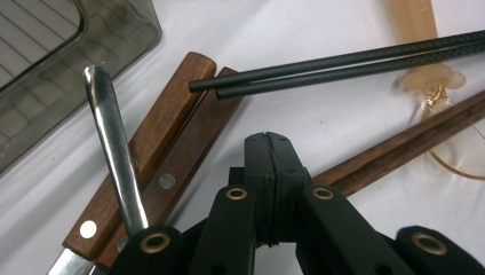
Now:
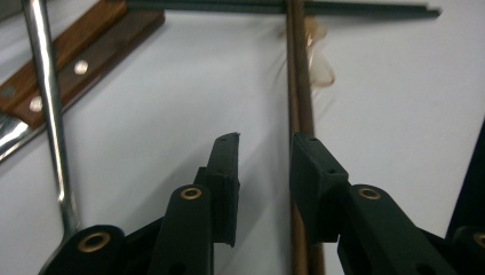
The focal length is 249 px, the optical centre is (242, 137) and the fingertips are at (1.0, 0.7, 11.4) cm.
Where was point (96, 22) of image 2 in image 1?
[174, 107]
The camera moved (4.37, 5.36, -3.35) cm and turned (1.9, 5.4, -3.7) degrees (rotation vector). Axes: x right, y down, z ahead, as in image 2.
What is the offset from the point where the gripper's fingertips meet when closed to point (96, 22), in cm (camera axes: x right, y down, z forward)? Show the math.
In image 1: (174, 107)
Lens distortion: small
Without the rotation = (174, 107) rotated by (-1.9, -5.4, 3.7) degrees = (150, 109)
Shift in y = 109 - 22 = 87 px
Pixels from centre = 109 - 137 = -28 px
Depth = (focal length · move down - pixels from centre · move ahead) / shift = (249 · 5.36 - (-28) · (-3.35)) / 87 = (1334.64 - 93.8) / 87 = 1240.84 / 87 = 14.3 cm
Right of the camera = (x - centre x) · depth / focal length = (96 - 242) · 14.3 / 249 = -8.4 cm
Down from the camera = (y - centre y) · depth / focal length = (22 - 137) · 14.3 / 249 = -6.6 cm
Offset = (right, down, depth) - fingertips = (-8.4, -6.6, 14.3) - (1.0, 0.7, 11.4) = (-9.4, -7.3, 2.9) cm
Between the fingers? no
